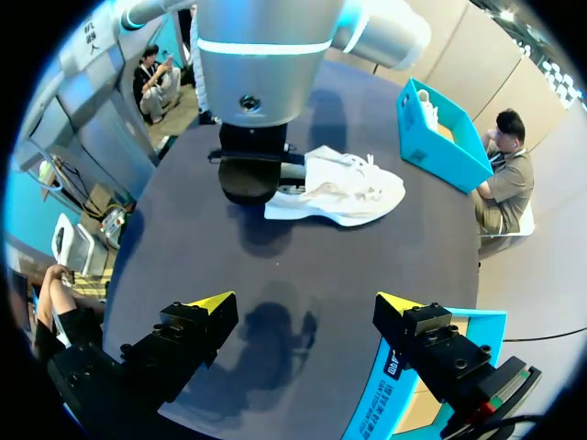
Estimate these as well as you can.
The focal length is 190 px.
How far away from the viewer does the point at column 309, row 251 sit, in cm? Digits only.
37.2
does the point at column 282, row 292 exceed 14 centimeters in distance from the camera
yes
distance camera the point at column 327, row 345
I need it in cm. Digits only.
31.4
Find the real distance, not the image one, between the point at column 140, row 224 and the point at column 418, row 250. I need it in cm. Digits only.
67.0
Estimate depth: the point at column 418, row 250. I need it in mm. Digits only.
402
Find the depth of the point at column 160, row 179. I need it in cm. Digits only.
38.3
